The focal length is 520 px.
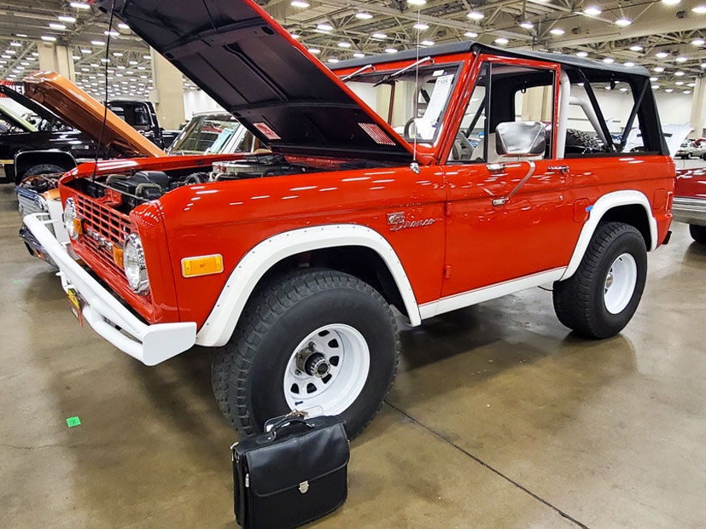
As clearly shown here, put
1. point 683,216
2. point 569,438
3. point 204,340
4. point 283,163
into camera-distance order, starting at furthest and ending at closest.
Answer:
point 683,216 → point 283,163 → point 569,438 → point 204,340

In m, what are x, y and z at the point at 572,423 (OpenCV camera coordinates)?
(1.12, 0.81, 2.70)

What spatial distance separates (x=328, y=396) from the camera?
96.5 inches

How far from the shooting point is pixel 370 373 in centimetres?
246

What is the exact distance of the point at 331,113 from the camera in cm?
267

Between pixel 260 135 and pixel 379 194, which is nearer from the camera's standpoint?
pixel 379 194

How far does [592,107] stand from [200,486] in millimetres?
3268

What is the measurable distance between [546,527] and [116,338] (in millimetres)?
1806

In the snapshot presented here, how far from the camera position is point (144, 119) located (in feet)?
32.2

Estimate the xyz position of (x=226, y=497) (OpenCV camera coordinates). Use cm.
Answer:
(-52, 95, 212)

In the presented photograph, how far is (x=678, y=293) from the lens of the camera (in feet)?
16.3

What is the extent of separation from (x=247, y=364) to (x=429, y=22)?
16.4 metres

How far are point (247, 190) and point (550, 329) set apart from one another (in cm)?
287

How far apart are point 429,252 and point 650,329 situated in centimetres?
249

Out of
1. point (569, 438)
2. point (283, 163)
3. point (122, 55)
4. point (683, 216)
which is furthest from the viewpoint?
point (122, 55)

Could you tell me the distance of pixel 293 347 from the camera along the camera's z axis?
2.18 m

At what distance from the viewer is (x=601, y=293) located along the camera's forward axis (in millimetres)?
3561

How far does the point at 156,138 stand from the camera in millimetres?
9727

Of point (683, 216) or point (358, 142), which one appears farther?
point (683, 216)

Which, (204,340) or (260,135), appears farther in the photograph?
(260,135)

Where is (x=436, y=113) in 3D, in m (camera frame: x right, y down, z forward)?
(0.41, -0.75, 2.59)

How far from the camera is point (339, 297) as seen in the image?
2238mm

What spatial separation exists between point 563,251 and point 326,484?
206cm
